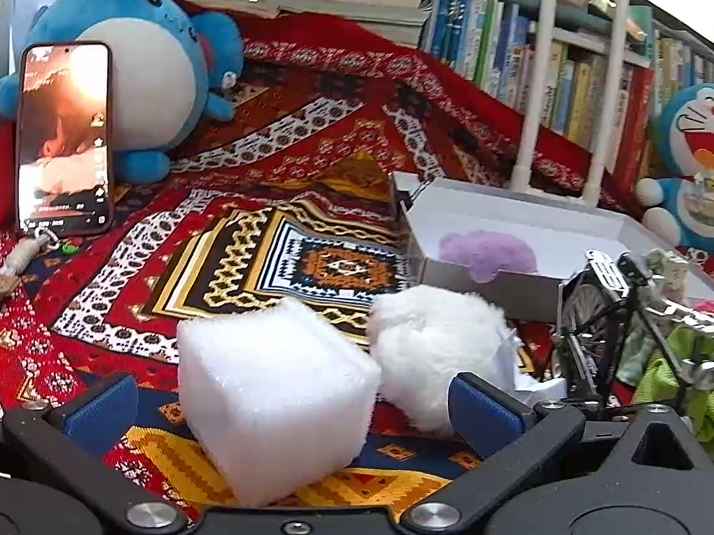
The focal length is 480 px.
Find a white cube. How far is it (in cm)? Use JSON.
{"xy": [277, 401], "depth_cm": 14.8}
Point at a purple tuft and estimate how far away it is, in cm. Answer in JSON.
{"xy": [487, 253], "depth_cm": 30.7}
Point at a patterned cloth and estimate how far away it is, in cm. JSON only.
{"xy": [235, 240], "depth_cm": 34.2}
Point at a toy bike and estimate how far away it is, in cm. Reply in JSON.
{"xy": [616, 330], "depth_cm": 17.6}
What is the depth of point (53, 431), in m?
0.080
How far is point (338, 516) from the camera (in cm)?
6.1
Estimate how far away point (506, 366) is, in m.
0.184
